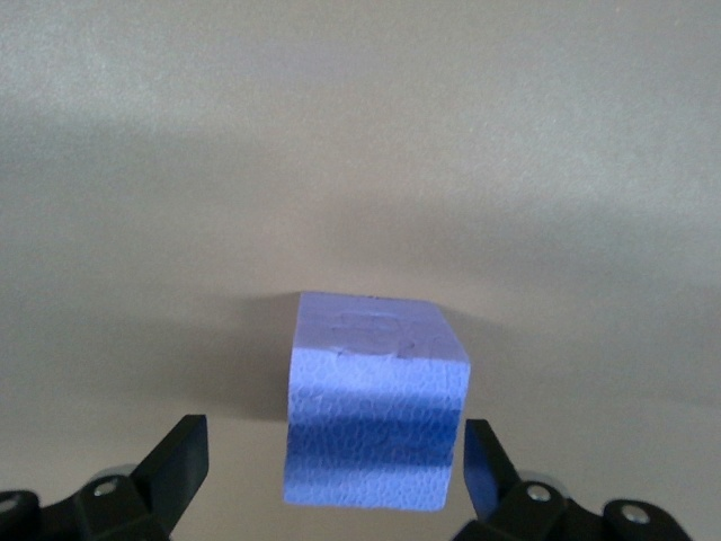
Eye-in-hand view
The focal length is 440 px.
[request] Left or right of the claw is the blue-purple foam cube located at (x=377, y=405)? Reply in plain English.
[reply] Confirmed: right.
